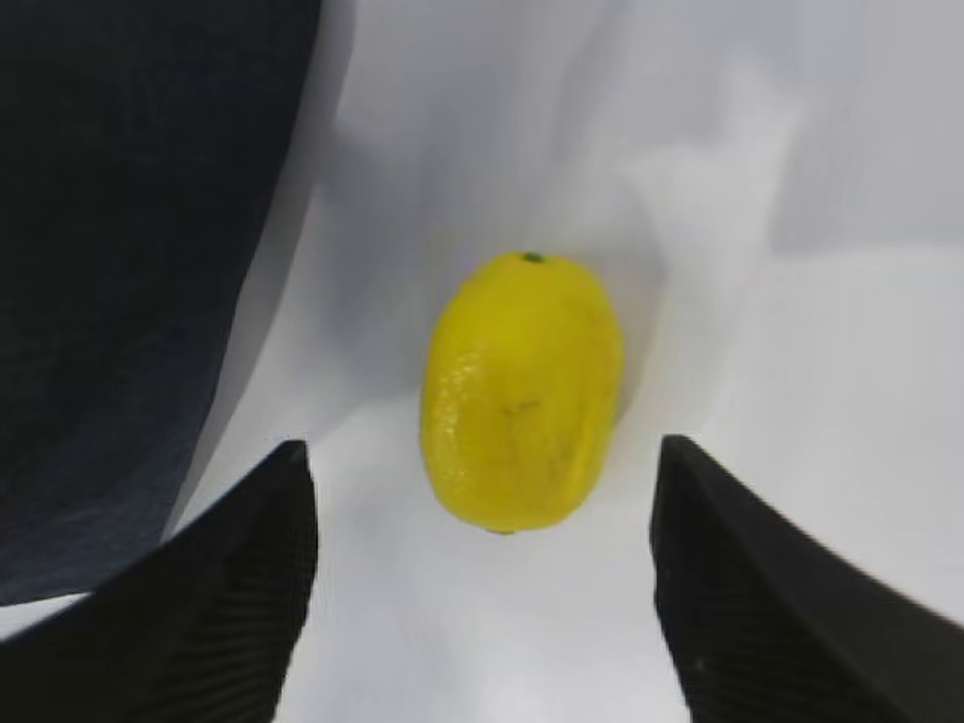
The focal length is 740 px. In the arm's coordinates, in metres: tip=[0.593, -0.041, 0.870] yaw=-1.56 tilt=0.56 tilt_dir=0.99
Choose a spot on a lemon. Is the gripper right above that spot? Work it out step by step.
Lemon: pixel (520, 395)
Spot straight below the gripper: (591, 412)
Offset right in the image ≈ -0.014 m
Offset up in the image ≈ 0.005 m
Image right, in the arm's axes = (cos(yaw), sin(yaw)) = (cos(-1.56), sin(-1.56)) = (0.011, -1.000)
Image up, in the arm's axes = (-sin(yaw), cos(yaw)) = (1.000, 0.011)
Move = offset right × image right + offset up × image up = -0.014 × (0.011, -1.000) + 0.005 × (1.000, 0.011) = (0.005, 0.014) m
Goal = tip + move = (0.593, -0.041) + (0.005, 0.014) = (0.598, -0.027) m
Distance to move = √(0.005² + 0.014²) = 0.015 m
Lined up (within 0.02 m)? 0.015 < 0.02, so yes
